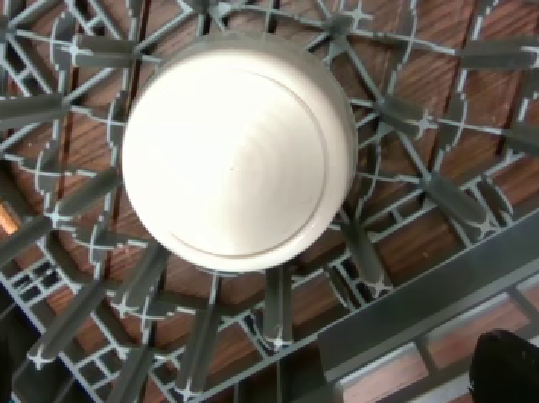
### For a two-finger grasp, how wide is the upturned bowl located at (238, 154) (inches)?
about 3.9 inches

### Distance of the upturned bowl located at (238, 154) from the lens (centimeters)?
about 20.2 centimeters

